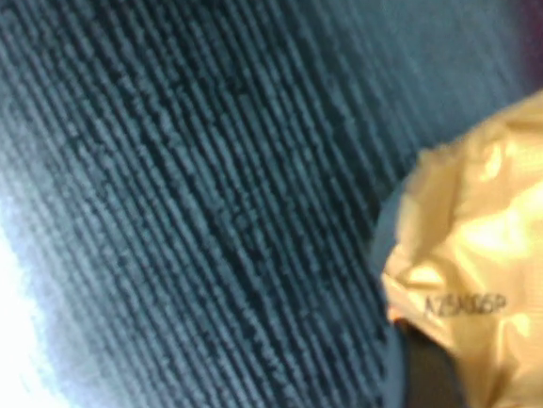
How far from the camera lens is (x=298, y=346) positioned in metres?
0.145

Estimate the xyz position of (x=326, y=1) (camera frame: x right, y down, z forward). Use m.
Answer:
(0.013, -0.050, 0.143)

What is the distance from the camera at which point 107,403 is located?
14.6 cm

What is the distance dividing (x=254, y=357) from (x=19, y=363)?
0.060m

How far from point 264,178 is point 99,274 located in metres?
0.049

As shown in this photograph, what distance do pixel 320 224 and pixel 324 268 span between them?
11 millimetres

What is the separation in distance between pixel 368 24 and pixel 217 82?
4.0 centimetres

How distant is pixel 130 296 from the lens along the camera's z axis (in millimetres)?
144

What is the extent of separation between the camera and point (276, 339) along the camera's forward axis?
145mm

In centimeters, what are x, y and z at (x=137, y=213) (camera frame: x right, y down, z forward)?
(-3.4, 0.2, 14.4)

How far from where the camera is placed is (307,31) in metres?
0.143

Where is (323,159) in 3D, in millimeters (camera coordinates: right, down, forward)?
(13, -11, 143)

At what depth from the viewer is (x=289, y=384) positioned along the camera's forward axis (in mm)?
145

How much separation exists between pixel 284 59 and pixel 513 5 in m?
0.057

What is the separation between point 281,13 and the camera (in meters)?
0.143

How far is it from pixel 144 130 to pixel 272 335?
0.061 meters

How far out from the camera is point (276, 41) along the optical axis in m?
0.143

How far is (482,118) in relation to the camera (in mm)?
142
